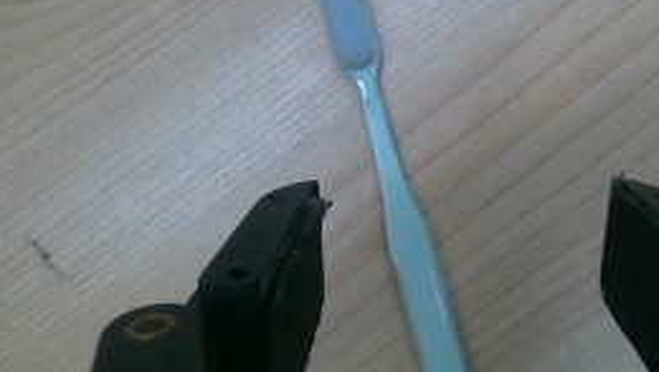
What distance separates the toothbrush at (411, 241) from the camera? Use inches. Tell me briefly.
Along the camera's viewing axis, the toothbrush at (411, 241) is 6.1 inches out.
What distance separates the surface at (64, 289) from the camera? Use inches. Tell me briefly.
Along the camera's viewing axis, the surface at (64, 289) is 7.0 inches out.
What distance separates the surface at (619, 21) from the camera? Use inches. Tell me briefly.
Along the camera's viewing axis, the surface at (619, 21) is 5.6 inches out.
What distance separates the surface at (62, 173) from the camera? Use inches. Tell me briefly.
Along the camera's viewing axis, the surface at (62, 173) is 6.9 inches out.
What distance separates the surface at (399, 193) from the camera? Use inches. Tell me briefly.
Along the camera's viewing axis, the surface at (399, 193) is 6.1 inches out.
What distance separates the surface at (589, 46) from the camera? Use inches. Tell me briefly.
Along the camera's viewing axis, the surface at (589, 46) is 5.7 inches out.
